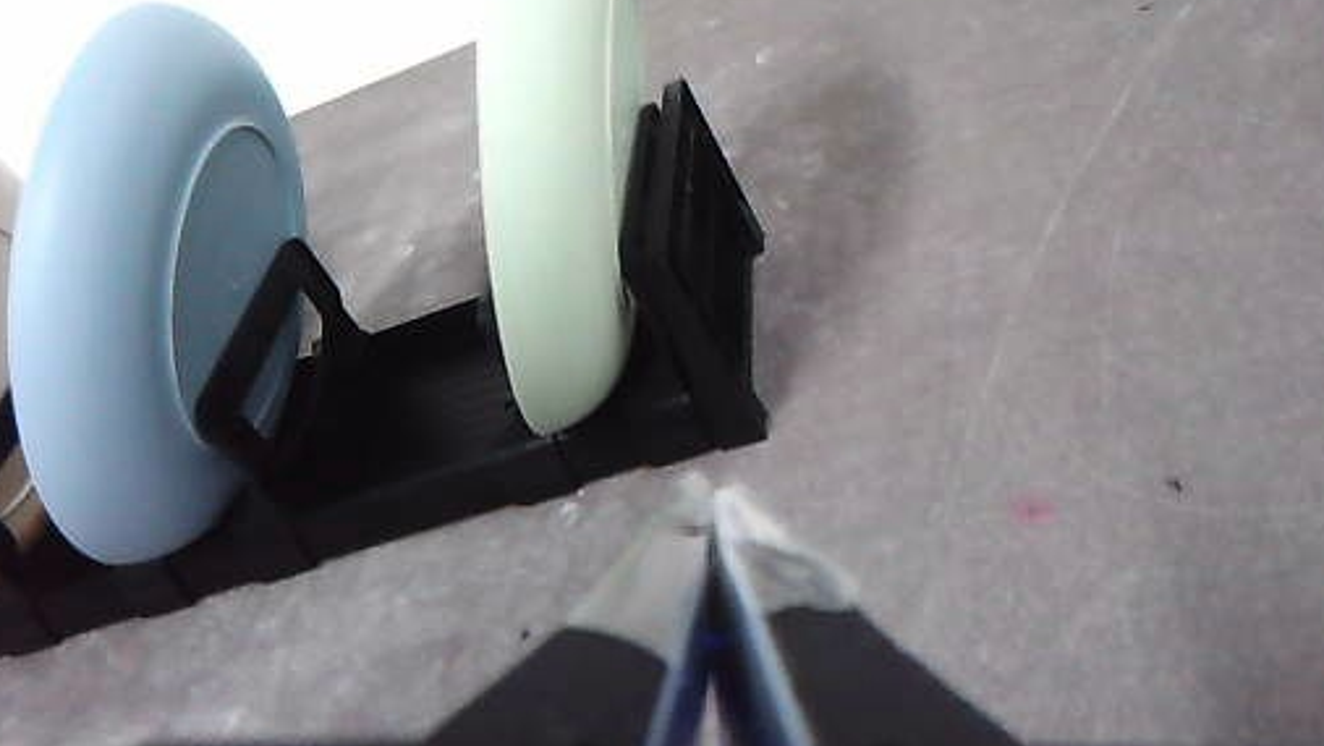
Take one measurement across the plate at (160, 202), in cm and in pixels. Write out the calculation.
Real size ≈ 18.0 cm
Opposite edges: (78, 547), (210, 24)
Apparent size = √((210 − 78)² + (547 − 24)²) = 539 px
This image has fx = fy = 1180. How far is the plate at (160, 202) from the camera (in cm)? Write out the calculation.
Depth = focal length × real size / apparent size = 1180 × 18.0 / 539 = 39.4 cm
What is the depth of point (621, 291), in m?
0.352
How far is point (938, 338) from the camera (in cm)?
38.8
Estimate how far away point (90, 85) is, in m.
0.352
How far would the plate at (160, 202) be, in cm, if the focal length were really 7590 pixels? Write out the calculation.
Depth = focal length × real size / apparent size = 7590 × 18.0 / 539 = 253.5 cm
